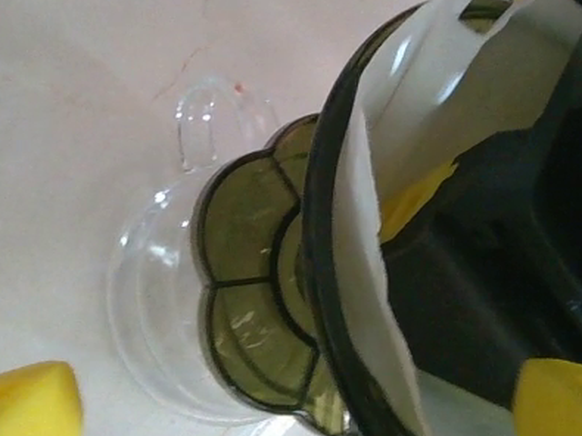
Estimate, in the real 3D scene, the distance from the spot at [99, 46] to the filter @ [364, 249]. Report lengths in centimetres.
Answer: Around 21.0 centimeters, point to point.
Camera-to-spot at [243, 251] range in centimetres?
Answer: It's 16.4 centimeters away.
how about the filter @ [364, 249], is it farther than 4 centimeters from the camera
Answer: Yep.
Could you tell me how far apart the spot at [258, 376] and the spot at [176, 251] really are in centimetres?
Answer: Roughly 11.0 centimeters in a straight line.
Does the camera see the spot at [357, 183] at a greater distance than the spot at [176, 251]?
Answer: Nope.
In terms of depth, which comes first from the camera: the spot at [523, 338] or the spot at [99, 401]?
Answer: The spot at [523, 338] is closer to the camera.
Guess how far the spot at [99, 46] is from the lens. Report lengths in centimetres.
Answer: 25.7 centimeters, roughly.
